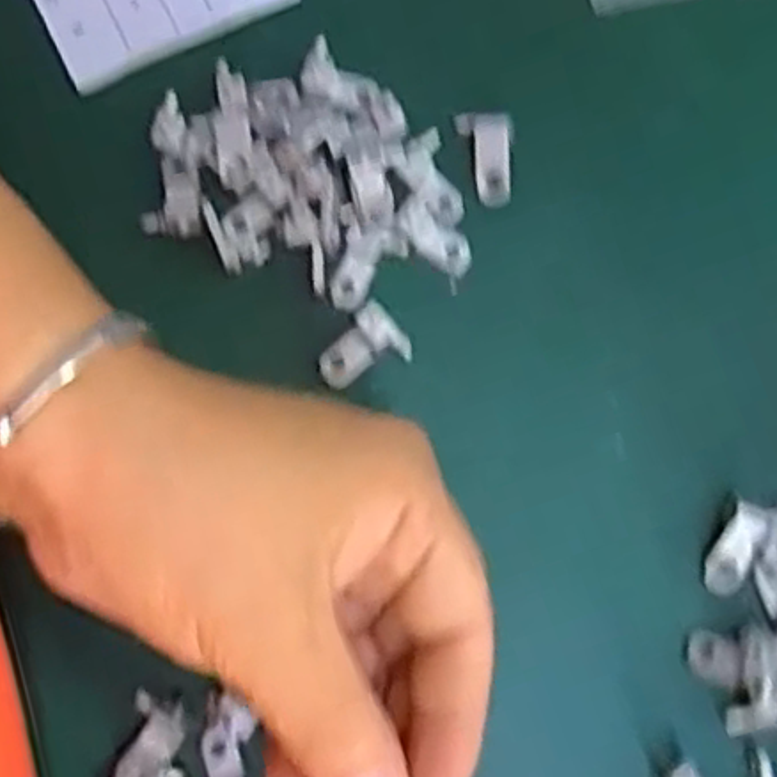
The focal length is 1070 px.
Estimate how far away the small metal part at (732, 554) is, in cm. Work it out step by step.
Edge pixels: (758, 505), (713, 594)
True size ≈ 2.8 cm
Apparent size = √((758 - 713)² + (594 - 505)²) = 100 px
Distance = focal length · true size / apparent size = 1070 · 2.8 / 100 = 30.0 cm
